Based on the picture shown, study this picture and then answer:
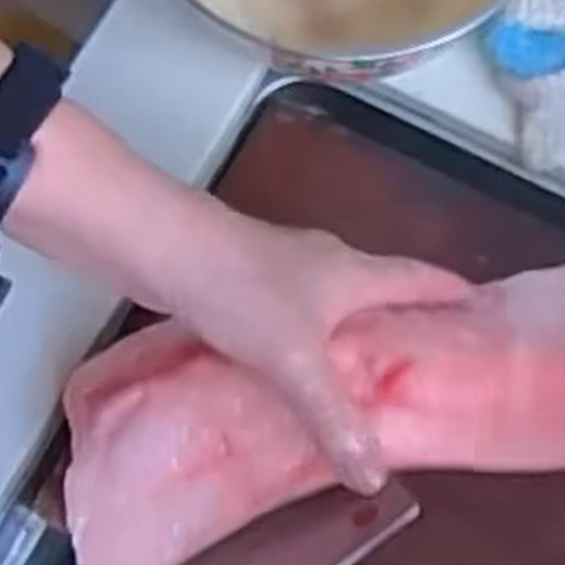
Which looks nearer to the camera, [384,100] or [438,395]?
[438,395]

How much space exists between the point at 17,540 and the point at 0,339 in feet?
0.346

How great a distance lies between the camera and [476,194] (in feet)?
1.975

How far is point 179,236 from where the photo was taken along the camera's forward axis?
0.432 m

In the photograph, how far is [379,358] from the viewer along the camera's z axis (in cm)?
46.9

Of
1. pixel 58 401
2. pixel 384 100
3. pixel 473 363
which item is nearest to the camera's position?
pixel 473 363

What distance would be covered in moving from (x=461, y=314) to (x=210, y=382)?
0.113 m

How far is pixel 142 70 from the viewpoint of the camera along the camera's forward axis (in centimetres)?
60.2

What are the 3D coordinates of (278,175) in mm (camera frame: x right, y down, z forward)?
(-2, -55, 608)

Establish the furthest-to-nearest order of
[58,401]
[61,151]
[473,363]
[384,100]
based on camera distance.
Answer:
[384,100] > [58,401] > [473,363] > [61,151]

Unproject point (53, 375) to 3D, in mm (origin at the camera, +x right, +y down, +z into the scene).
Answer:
(-104, 42, 544)

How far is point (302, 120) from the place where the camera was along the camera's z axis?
1.998 feet

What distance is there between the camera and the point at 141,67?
602mm

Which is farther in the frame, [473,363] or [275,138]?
[275,138]

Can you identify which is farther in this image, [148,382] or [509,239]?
[509,239]

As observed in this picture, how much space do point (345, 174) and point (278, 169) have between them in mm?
35

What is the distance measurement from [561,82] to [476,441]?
19.3 centimetres

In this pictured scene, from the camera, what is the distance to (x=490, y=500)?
55.3cm

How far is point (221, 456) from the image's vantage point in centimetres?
47.5

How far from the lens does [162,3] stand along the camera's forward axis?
594 mm

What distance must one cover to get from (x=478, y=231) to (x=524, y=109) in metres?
0.067

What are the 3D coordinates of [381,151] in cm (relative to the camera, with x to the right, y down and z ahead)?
(5.2, -6.8, 60.8)

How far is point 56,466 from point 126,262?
0.167 metres
